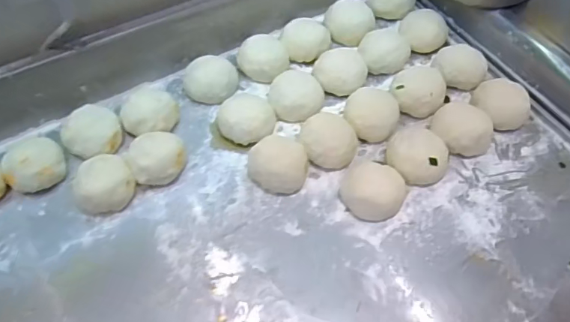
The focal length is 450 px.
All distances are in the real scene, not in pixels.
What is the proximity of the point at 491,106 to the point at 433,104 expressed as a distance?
75mm

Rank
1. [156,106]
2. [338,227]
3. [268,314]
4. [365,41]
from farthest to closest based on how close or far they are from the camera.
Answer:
[365,41]
[156,106]
[338,227]
[268,314]

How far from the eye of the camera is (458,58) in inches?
25.80

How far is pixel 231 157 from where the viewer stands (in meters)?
0.592

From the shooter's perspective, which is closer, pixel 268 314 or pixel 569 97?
pixel 268 314

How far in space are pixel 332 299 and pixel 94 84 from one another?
43.0cm

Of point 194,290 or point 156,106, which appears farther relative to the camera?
point 156,106

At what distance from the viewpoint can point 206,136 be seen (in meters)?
0.609

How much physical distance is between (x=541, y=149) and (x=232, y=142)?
1.358 feet

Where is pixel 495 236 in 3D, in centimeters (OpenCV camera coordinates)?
(25.2, 9.0, 54.0)

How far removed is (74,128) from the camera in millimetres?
553

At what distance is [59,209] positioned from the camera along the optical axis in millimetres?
547

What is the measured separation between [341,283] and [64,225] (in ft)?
1.116

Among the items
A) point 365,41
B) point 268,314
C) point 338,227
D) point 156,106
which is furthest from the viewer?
point 365,41

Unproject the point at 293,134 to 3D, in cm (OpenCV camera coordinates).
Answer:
(1.1, -3.6, 61.5)

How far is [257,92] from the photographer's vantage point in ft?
2.204

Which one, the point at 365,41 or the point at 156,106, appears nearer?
the point at 156,106

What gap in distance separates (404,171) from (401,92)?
0.405ft

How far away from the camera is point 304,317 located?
48.9cm

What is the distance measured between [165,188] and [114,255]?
104 millimetres

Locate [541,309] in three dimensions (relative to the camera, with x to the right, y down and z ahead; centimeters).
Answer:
(28.3, 16.4, 49.7)

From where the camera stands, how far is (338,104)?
2.113 feet

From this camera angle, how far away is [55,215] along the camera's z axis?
545 millimetres
